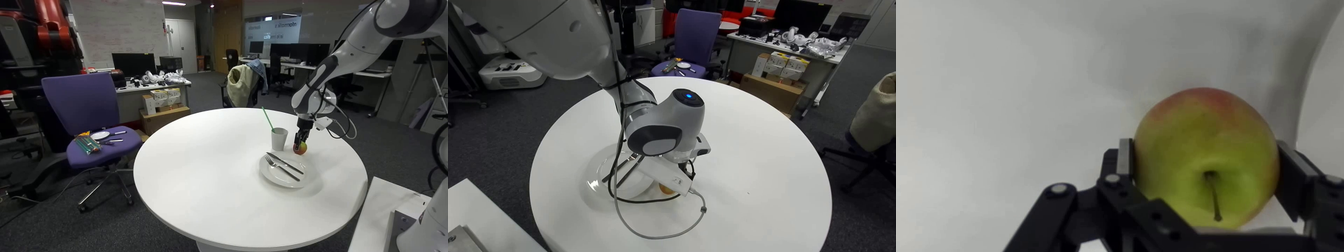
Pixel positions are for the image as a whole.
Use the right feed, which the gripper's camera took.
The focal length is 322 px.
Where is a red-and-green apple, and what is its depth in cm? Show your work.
Pixel: (1204, 136)
Edges: (1144, 116), (1271, 197)
Apparent span = √((1271 − 1144)² + (197 − 116)²) = 151 px
Physical span ≈ 6.7 cm
Distance from the camera = focal length × physical span / apparent span = 322 × 6.7 / 151 = 14.3 cm
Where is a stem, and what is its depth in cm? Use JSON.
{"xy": [1214, 197], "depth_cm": 13.9}
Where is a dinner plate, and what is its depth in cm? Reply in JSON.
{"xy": [1333, 112], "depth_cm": 18.4}
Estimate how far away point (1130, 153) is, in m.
0.150
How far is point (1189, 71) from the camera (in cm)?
18.2
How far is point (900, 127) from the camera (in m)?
0.179
